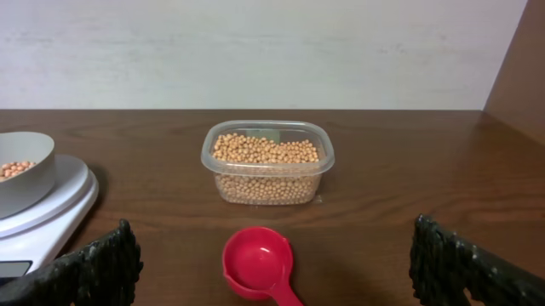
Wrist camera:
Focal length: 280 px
Measured sideways from the fingers, the position of the bowl near (25,145) is 29.8 cm to the left.
With the gripper as reference, the scoop sits to the left.
The white scale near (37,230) is located 30.4 cm from the end effector's fingertips.
The forward distance from the fingertips along the tool axis to the scoop is 13.0 cm.
